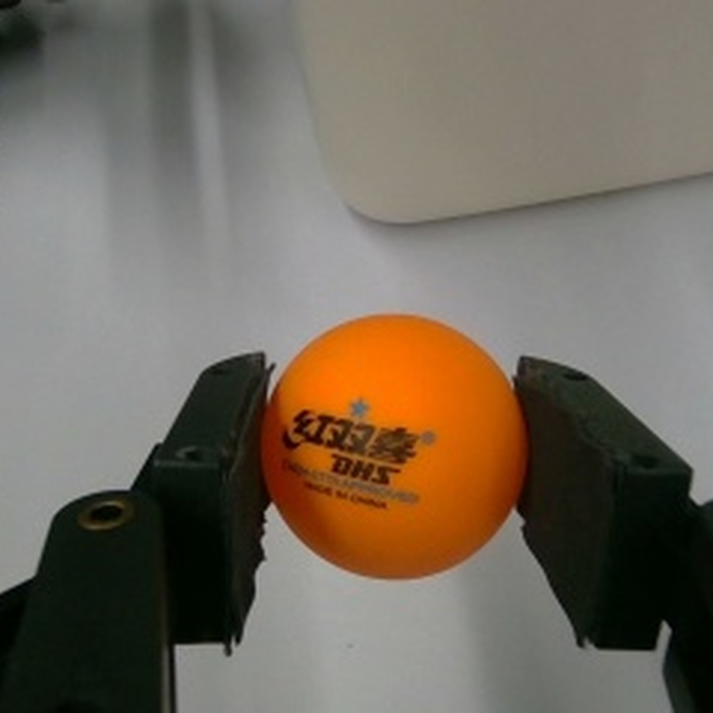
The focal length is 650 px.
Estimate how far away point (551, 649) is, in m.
0.205
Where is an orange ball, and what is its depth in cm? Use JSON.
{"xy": [393, 438], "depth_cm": 7.1}
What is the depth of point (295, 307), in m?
0.259
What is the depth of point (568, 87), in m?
0.198
